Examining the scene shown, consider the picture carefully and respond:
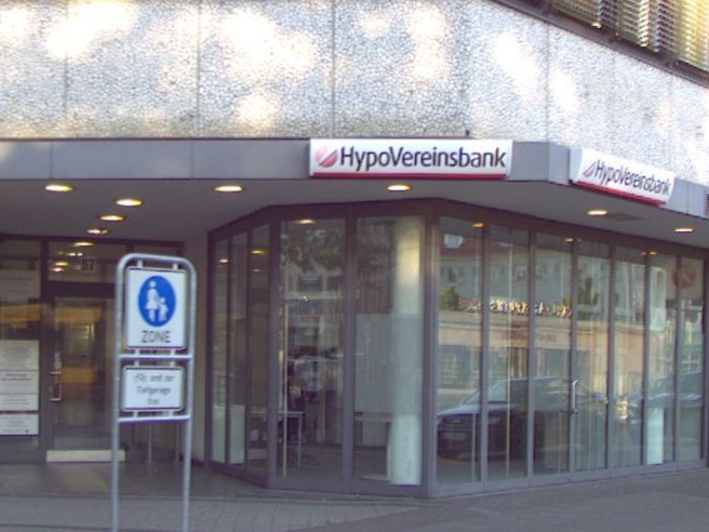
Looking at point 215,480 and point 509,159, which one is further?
point 215,480

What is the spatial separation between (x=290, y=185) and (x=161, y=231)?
4.00 m

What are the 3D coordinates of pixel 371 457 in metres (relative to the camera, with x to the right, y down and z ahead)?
(0.23, 2.64, 15.38)

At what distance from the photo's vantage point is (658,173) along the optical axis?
37.4 feet

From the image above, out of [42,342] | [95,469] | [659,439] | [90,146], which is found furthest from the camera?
[659,439]

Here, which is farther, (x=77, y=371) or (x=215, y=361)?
(x=77, y=371)

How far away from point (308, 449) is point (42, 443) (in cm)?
453

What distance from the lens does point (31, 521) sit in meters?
8.65

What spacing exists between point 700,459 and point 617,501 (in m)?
4.77

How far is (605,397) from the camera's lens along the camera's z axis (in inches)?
566

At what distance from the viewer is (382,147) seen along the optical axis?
989cm

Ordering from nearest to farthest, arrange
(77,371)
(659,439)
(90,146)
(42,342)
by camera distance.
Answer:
1. (90,146)
2. (42,342)
3. (659,439)
4. (77,371)

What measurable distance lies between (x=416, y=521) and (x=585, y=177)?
350 cm

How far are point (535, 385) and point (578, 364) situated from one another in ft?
4.71

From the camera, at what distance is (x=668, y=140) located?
14.0 m

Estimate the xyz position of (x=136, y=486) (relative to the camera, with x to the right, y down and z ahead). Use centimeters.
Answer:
(-234, 228, 1124)

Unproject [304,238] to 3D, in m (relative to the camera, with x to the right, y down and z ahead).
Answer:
(-0.73, -0.37, 15.31)

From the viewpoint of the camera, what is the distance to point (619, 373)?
1452 cm

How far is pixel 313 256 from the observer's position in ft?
59.0

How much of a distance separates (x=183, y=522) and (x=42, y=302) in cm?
620

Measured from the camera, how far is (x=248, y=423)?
46.1 feet

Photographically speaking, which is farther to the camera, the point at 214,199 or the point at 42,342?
the point at 42,342

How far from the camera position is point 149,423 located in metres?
16.7
